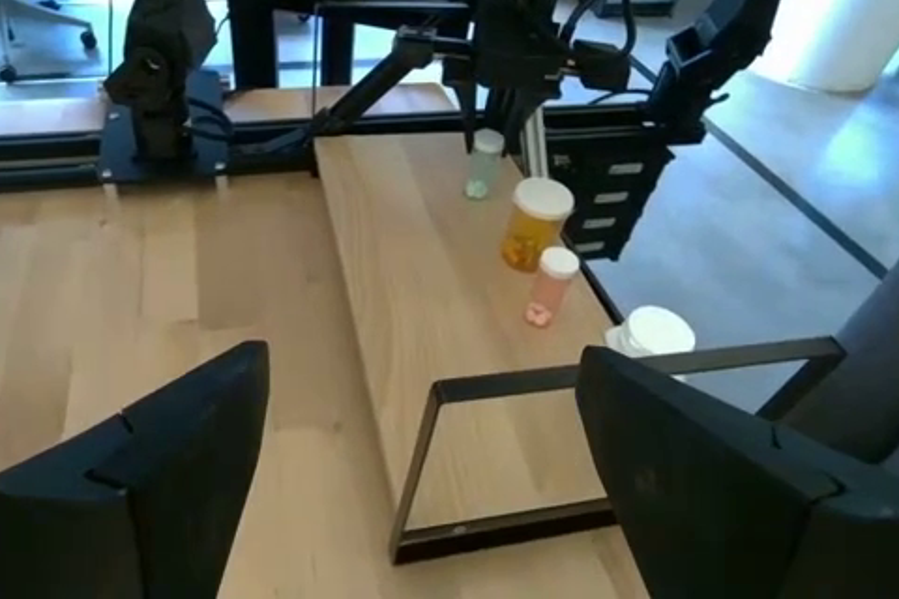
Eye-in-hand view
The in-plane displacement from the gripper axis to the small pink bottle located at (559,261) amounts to 12.0 cm right and 8.4 cm down.
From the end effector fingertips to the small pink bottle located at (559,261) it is 33.6 cm.
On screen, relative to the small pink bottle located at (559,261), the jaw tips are lower.
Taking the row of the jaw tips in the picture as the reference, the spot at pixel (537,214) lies above it.
